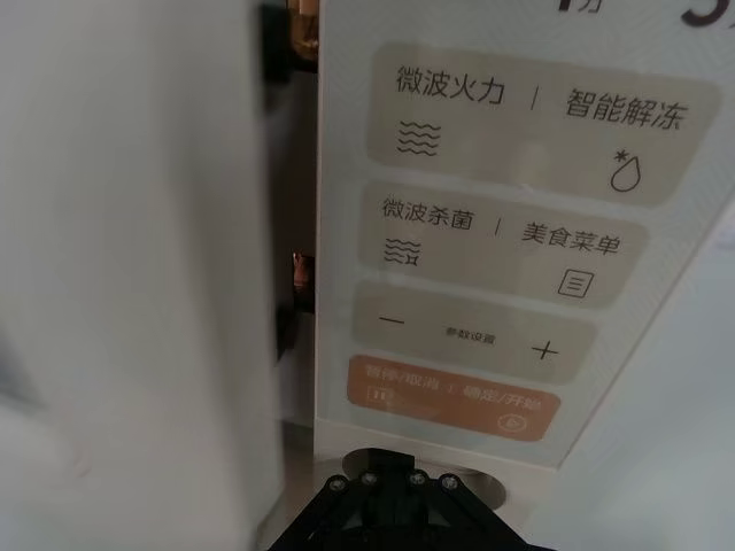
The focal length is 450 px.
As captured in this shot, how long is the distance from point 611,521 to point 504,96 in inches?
7.85

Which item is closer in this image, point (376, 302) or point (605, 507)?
point (376, 302)

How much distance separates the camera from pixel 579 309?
0.103 m

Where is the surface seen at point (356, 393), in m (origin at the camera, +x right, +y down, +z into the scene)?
(-0.003, 0.035, 0.137)

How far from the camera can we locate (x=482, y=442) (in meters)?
0.139

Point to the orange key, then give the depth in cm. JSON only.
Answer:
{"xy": [454, 397], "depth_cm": 12.9}

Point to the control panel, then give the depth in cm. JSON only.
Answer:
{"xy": [482, 230], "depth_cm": 9.6}

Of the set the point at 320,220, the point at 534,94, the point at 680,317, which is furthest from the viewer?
the point at 680,317

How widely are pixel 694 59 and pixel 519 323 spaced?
2.39 inches

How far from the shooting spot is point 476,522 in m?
0.125

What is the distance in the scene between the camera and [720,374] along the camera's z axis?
0.271 meters

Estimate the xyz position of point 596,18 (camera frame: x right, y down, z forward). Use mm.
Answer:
(36, -40, 70)

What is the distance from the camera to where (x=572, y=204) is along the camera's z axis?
88mm

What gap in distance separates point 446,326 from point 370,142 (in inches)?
1.96

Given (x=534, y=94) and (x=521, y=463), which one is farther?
(x=521, y=463)

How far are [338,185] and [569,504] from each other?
0.186 m

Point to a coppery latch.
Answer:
(301, 274)

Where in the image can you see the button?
(488, 493)

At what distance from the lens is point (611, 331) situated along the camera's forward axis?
10.5cm

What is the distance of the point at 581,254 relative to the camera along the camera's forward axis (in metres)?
0.094

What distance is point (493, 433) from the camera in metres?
0.135
